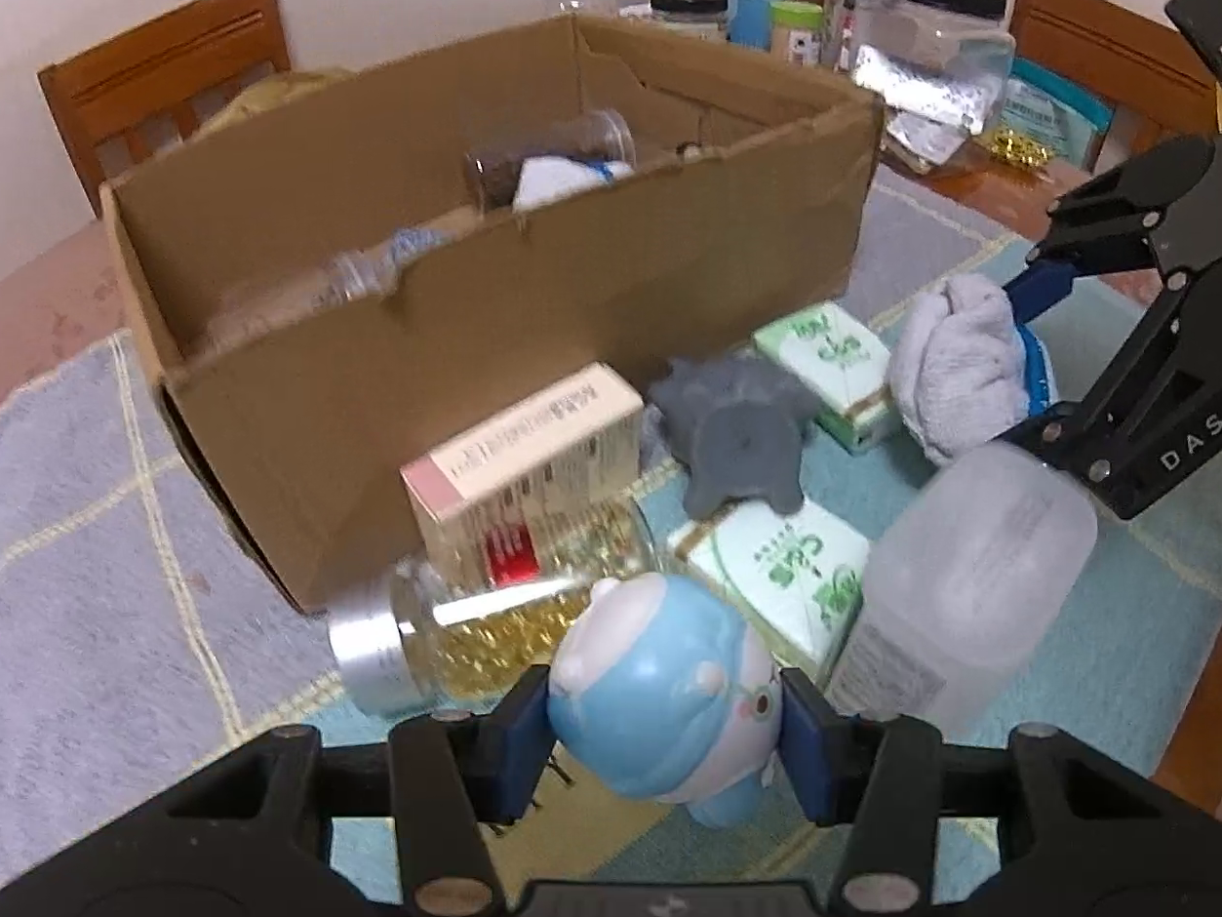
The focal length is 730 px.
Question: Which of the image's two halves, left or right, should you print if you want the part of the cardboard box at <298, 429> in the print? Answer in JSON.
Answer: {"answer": "left"}

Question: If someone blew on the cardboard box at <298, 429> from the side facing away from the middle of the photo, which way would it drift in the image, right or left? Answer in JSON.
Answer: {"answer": "right"}

